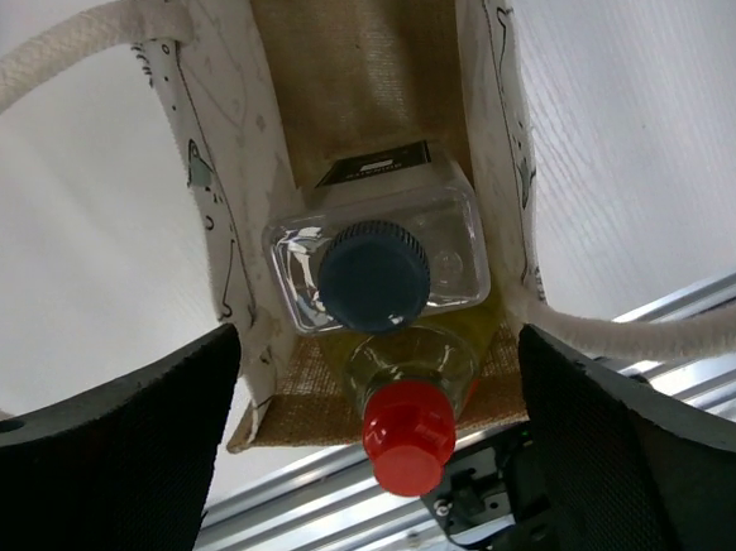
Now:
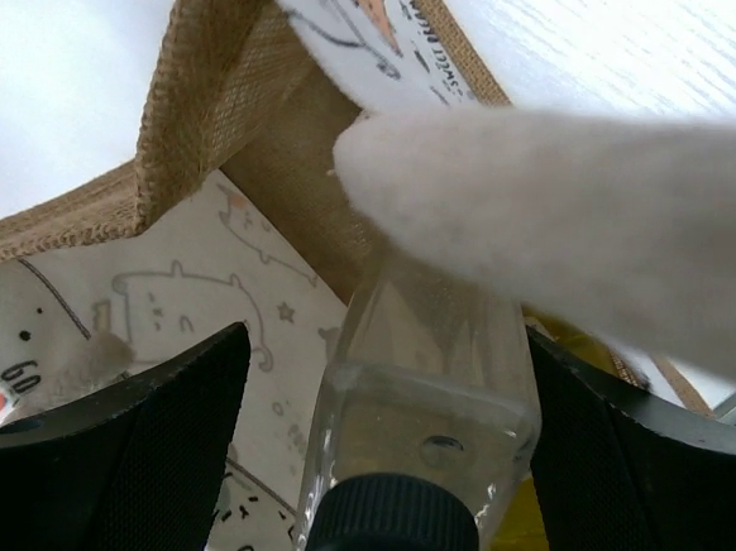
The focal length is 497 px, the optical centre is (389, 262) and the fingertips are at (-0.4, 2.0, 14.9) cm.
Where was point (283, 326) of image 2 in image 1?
[256, 128]
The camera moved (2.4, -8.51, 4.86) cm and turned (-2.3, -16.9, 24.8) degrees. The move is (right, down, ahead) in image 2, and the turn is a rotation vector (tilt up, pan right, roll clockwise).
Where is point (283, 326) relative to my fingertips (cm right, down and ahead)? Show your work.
Match in image 1: (256, 128)
Lens distortion: small
With the camera's turn undone = (256, 128) rotated by (2.3, 16.9, -24.8) degrees = (355, 149)
Shift in y = 149 - 326 = -177 px
Pixels from centre = 149 - 262 = -113 px
Depth = (focal length * move down - pixels from centre * move ahead) / shift = (497 * (-8.51) - (-113) * 4.86) / (-177) = (-4229.47 - (-549.18)) / (-177) = -3680.29 / (-177) = 20.8 cm
Right of the camera = (x - centre x) * depth / focal length = (283 - 389) * 20.8 / 497 = -4.4 cm
Down from the camera = (y - centre y) * depth / focal length = (326 - 262) * 20.8 / 497 = 2.7 cm
Offset = (right, down, depth) - fingertips = (-4.4, 2.7, 20.8) - (-0.4, 2.0, 14.9) = (-4.0, 0.7, 5.9) cm
Between the fingers? no
